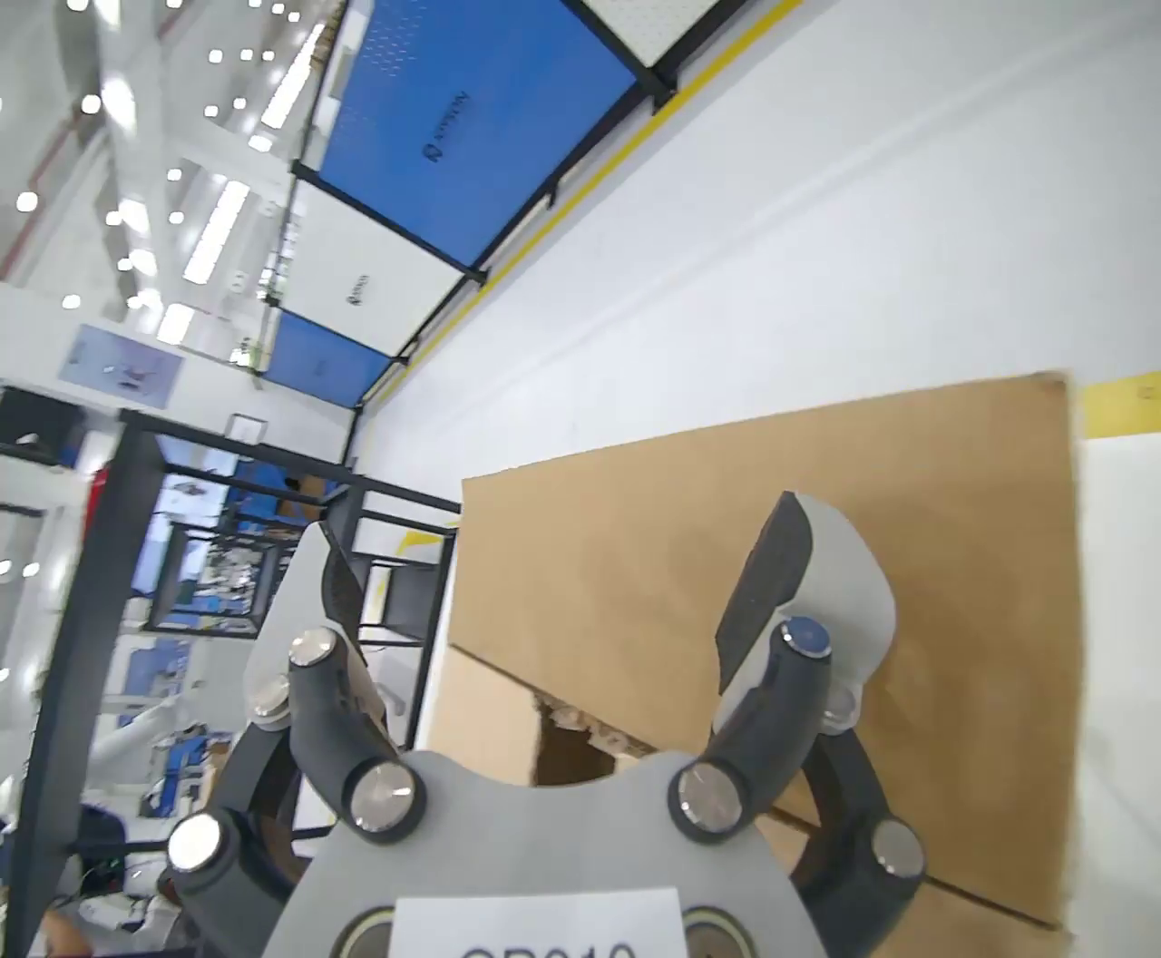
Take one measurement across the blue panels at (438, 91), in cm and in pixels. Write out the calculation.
Physical size: about 93.4 cm
Endpoints: (361, 46), (565, 166)
Size in pixels = sqrt((565 - 361)^2 + (166 - 46)^2) = 237 px
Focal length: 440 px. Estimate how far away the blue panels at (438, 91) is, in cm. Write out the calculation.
Depth = focal length * physical size / size in pixels = 440 * 93.4 / 237 = 173.4 cm
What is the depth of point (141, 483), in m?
0.712
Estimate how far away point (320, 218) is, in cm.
230.5
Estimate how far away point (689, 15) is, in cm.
142.4
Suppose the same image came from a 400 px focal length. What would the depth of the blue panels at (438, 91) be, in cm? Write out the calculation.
Depth = focal length * physical size / size in pixels = 400 * 93.4 / 237 = 157.6 cm
